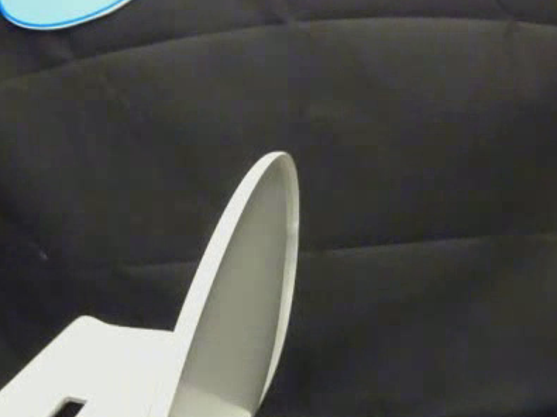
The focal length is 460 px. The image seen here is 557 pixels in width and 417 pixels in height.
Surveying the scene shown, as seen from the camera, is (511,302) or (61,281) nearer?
(511,302)

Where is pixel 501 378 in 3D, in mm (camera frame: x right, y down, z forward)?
(452, 345, 765)

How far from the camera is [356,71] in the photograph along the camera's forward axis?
26.37 inches

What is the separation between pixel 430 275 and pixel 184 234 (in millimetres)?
428

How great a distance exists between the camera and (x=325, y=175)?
723 millimetres

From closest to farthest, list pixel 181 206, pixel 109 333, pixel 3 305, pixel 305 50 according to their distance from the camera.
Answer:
pixel 109 333, pixel 305 50, pixel 181 206, pixel 3 305

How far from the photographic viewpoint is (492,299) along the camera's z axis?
2.402 feet

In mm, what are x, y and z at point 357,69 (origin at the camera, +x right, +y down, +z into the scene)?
(128, -240, 668)

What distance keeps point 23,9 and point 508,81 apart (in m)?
0.832

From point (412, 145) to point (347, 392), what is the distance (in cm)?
52.9

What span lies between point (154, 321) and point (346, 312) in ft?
1.199

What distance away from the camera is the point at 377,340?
2.570 feet

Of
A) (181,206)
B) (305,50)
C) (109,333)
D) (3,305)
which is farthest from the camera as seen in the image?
(3,305)

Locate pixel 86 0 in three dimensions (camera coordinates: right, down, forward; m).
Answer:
(-0.301, -0.429, 0.682)

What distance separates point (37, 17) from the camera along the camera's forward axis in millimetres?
695

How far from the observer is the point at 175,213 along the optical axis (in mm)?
776

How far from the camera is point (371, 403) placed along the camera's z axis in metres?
0.822

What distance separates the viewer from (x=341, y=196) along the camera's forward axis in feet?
2.387

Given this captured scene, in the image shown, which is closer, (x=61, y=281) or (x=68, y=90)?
(x=68, y=90)

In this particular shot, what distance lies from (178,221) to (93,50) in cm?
37.8

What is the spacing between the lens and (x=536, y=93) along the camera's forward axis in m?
0.627

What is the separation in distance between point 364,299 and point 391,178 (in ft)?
0.778

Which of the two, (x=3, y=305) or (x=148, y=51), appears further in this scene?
(x=3, y=305)
